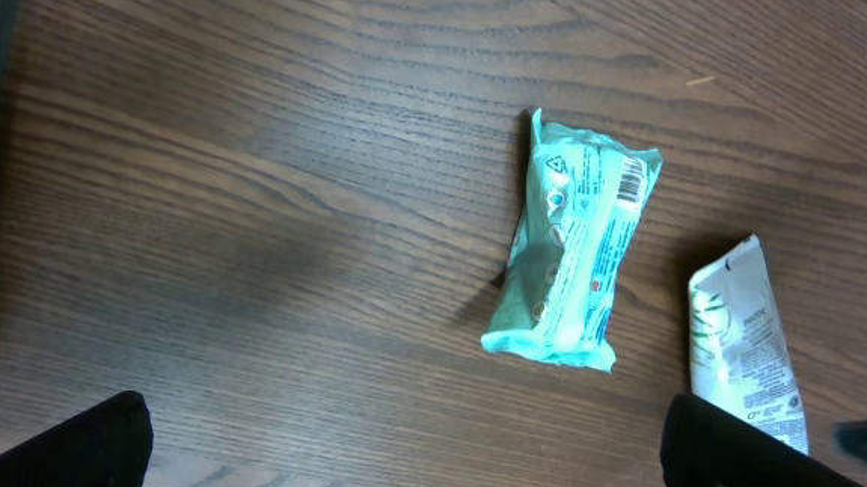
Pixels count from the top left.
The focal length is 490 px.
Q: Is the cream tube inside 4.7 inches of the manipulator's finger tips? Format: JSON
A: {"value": false}
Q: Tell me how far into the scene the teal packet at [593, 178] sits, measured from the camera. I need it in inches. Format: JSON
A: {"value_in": 9.5}
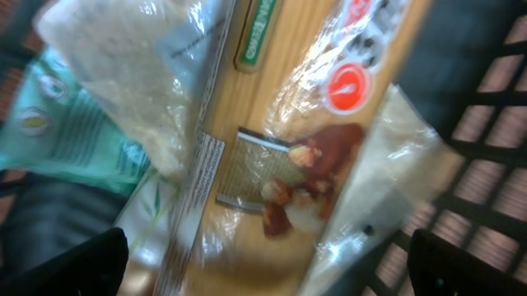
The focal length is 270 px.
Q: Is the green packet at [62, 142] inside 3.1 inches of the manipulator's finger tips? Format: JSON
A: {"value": false}
